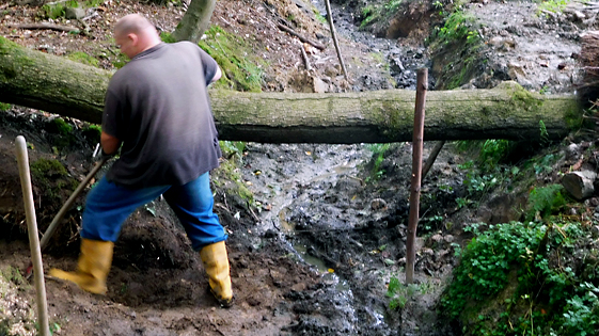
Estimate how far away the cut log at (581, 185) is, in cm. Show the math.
Opposite edges: (561, 183), (593, 183)
Physical span ≈ 25.0 cm
Apparent span = 593 - 561 = 32 px
Focal length ≈ 570 px
Distance from the camera = focal length × physical span / apparent span = 570 × 25.0 / 32 = 445.3 cm
